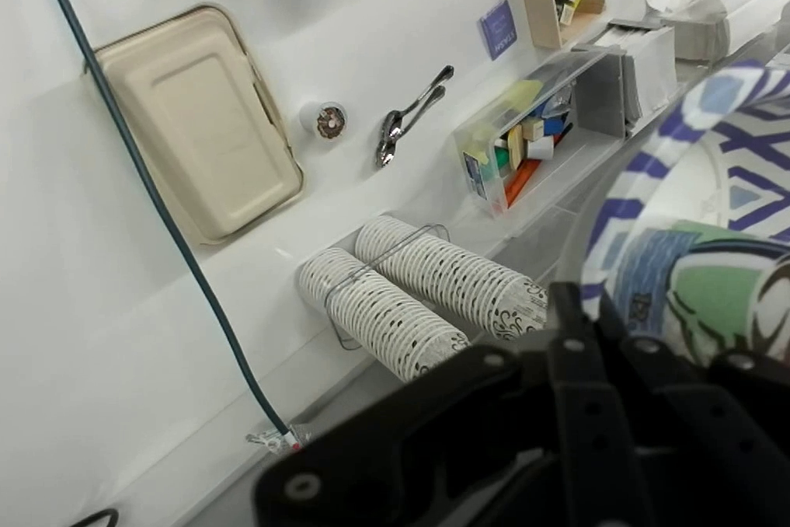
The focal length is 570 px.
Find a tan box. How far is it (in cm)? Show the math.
Position in the image: (203, 130)
Edge pixels: (158, 26), (252, 220)
Span in the image = √((252 - 158)² + (220 - 26)²) = 216 px
Physical span ≈ 21.5 cm
Distance = focal length · physical span / span in the image = 570 · 21.5 / 216 = 56.7 cm
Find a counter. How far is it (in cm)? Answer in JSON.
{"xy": [31, 278], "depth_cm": 59.1}
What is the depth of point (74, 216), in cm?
59.6
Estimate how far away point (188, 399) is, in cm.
77.3
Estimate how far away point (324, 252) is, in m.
0.832
